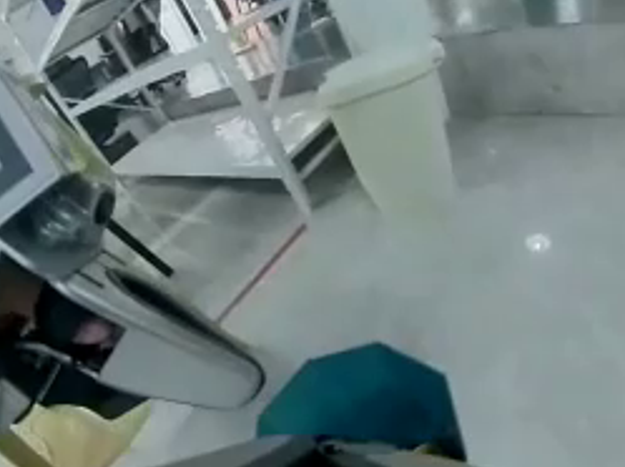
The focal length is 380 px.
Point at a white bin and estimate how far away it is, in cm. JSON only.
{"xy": [387, 99], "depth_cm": 84.7}
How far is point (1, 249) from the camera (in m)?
0.11
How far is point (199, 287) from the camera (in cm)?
125.1
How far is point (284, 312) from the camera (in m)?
0.99
